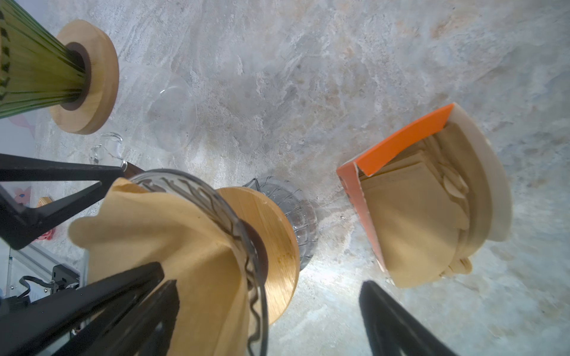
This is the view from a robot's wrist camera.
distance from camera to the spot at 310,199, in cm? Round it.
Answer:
I'd estimate 24 centimeters.
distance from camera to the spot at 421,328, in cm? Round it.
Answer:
I'd estimate 7 centimeters.
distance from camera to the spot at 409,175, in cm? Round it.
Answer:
I'd estimate 13 centimeters.
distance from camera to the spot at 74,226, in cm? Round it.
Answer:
I'd estimate 10 centimeters.
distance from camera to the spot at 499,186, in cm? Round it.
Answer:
I'd estimate 10 centimeters.
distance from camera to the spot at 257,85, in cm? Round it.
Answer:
I'd estimate 26 centimeters.
